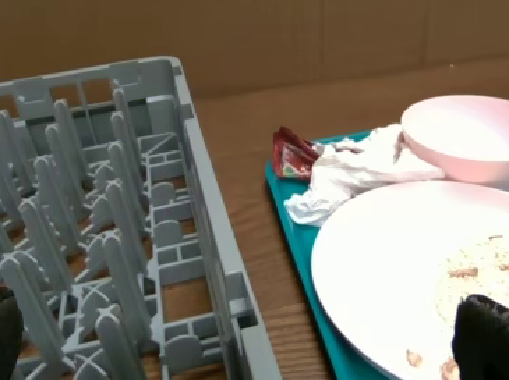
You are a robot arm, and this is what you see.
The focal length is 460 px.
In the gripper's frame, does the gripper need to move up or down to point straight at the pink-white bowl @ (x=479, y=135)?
down
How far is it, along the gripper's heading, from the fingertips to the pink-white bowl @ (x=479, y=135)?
31 cm
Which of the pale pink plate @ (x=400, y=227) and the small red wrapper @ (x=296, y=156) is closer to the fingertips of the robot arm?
the pale pink plate
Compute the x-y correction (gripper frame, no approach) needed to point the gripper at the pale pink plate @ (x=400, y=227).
right by 12 cm, down by 13 cm
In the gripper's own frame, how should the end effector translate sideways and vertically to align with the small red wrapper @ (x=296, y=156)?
right by 5 cm, down by 11 cm
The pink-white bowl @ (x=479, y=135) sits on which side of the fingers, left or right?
right
